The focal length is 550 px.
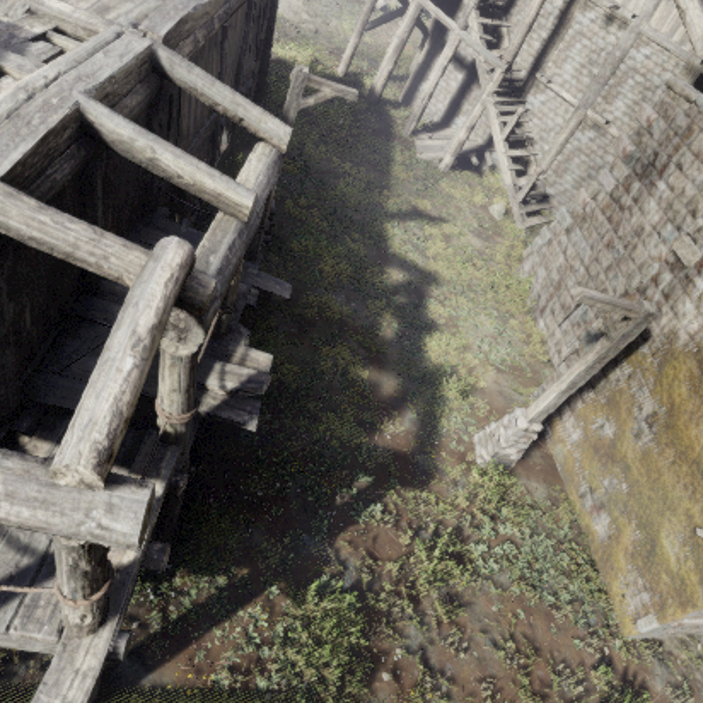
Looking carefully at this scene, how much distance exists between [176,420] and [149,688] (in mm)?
4291

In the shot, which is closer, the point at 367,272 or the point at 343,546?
the point at 343,546

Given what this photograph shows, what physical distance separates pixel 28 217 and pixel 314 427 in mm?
7545

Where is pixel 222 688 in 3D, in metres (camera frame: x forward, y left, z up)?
(8.33, 1.95, -5.13)

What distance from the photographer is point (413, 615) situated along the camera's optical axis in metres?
9.89

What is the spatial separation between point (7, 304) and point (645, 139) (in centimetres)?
1436

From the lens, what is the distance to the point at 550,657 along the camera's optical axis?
990 centimetres

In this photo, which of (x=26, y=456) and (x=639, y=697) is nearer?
(x=26, y=456)

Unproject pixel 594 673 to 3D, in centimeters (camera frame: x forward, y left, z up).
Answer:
(976, -442, -584)

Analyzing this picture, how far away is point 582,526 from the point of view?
11947 mm

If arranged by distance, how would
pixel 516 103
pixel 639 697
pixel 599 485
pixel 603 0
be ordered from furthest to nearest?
pixel 516 103 → pixel 603 0 → pixel 599 485 → pixel 639 697

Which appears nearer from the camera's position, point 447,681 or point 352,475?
point 447,681

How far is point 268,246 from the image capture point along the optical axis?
15.3 m

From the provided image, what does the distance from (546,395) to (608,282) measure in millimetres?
4755

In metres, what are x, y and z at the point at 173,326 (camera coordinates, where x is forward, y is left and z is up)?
(6.31, 2.04, 0.28)

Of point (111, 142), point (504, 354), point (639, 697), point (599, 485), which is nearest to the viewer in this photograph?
point (111, 142)

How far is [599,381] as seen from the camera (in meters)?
12.2

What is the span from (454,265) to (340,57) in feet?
47.5

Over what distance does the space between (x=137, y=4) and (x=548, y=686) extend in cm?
1393

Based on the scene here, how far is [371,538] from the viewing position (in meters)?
10.8

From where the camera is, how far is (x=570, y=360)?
13.1 metres

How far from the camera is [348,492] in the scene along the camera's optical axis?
1129 centimetres

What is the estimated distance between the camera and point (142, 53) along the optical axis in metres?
8.17
